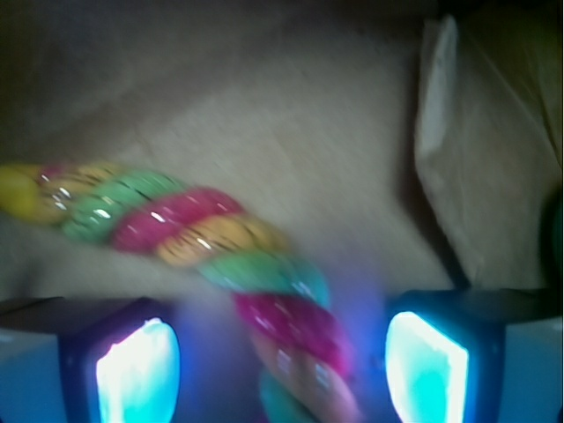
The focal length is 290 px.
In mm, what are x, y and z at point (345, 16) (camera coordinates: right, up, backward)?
(21, 54, -75)

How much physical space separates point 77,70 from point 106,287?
4.9cm

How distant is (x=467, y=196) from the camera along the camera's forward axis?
0.065 meters

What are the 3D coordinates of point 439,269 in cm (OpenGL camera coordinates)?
(4.0, -1.2, -6.6)

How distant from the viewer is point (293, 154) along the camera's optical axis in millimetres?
72

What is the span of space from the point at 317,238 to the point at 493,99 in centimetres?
6.1

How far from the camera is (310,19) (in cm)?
7.4

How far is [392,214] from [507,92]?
0.048 m

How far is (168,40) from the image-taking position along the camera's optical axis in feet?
0.215

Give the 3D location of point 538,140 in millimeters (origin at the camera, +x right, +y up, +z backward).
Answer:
(73, 20, -71)

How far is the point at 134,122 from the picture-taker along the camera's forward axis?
0.226ft

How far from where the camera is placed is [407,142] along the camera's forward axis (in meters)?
0.073

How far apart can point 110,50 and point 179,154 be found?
0.027m

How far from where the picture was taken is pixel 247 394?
0.201 feet

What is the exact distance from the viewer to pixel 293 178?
7.0cm

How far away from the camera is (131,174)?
2.31 inches

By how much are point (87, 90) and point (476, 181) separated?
0.306 ft

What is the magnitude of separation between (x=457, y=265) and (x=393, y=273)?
16 millimetres
